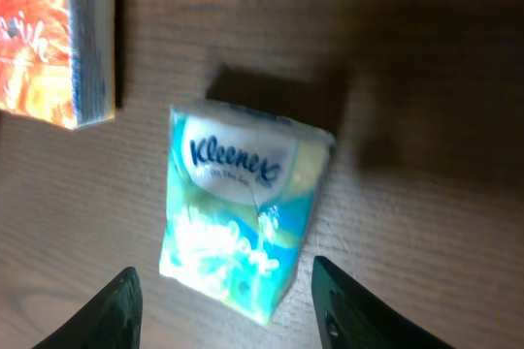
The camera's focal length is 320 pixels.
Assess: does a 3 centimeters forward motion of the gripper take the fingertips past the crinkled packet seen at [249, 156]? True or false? True
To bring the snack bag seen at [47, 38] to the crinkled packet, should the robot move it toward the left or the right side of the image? right
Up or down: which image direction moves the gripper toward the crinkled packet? up
